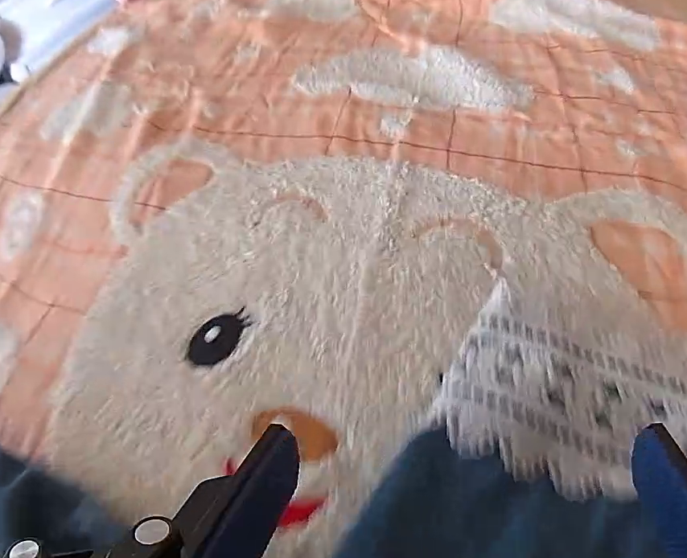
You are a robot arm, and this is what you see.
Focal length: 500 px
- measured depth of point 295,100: 13.5 in.
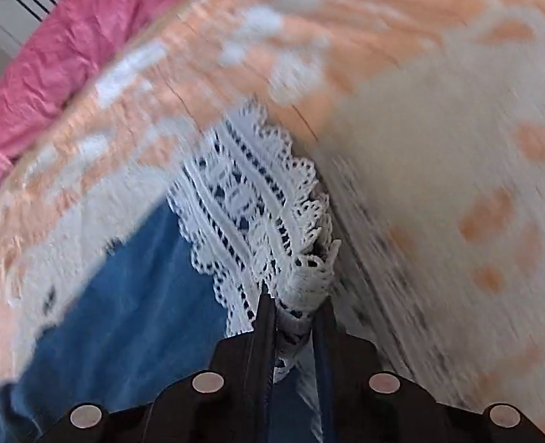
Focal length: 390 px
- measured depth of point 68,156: 22.5 in.
